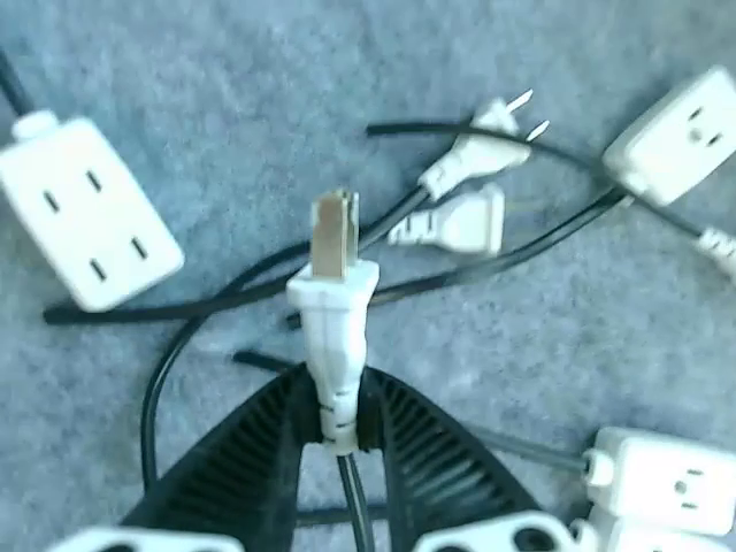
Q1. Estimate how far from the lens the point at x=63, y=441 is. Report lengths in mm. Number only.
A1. 153

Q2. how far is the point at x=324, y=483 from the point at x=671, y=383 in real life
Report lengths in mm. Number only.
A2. 142

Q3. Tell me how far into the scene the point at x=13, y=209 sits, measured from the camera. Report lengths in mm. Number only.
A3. 150

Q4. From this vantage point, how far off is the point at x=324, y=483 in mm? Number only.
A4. 173

